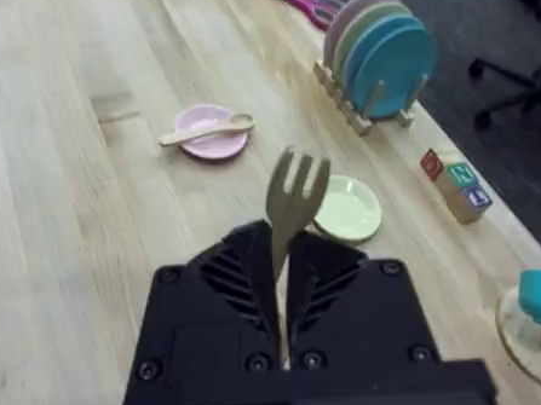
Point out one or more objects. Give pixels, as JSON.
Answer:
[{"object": "fork", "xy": [292, 213]}]

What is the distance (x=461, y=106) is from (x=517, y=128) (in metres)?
0.271

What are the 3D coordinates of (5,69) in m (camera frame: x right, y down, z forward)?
(-0.292, -0.147, 0.490)

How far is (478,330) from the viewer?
0.423 m

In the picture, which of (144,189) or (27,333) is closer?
(27,333)

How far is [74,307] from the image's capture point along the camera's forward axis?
360 millimetres

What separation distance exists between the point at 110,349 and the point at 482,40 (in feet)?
8.409

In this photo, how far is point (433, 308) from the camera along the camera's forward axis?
0.426m

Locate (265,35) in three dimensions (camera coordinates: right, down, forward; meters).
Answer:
(-0.007, -0.236, 0.620)

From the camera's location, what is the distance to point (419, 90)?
0.534 m

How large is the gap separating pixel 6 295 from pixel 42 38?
32.8cm

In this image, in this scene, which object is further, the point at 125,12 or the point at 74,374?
the point at 125,12

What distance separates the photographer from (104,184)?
431mm

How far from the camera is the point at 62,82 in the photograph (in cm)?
49.5

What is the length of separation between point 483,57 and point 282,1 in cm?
196.2

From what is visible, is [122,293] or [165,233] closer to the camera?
[122,293]

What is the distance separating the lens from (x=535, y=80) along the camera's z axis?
205.2cm

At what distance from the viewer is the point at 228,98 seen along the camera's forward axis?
0.533 m
